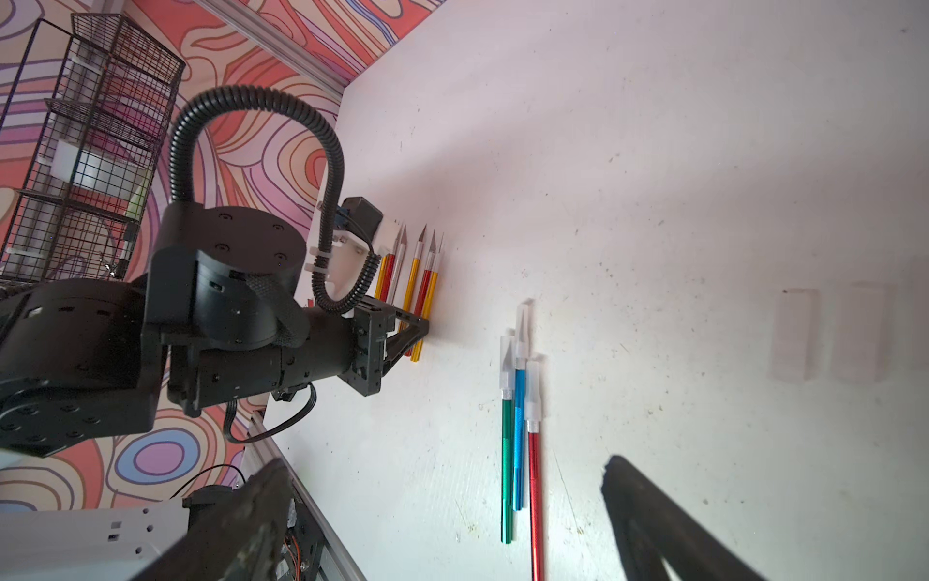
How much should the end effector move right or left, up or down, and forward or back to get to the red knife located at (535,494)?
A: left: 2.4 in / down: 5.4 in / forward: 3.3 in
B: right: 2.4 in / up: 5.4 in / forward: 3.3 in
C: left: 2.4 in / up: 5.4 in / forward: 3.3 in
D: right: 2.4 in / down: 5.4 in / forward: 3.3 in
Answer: D
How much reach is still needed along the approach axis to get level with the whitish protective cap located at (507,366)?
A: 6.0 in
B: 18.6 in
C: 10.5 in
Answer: A
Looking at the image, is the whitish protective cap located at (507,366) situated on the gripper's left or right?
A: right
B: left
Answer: A
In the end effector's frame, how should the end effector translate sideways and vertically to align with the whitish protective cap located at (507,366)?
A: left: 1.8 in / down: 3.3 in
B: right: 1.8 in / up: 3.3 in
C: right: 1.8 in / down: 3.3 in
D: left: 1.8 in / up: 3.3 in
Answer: C
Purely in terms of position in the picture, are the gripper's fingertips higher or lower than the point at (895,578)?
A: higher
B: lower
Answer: A
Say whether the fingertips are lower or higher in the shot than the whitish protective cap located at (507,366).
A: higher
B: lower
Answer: B
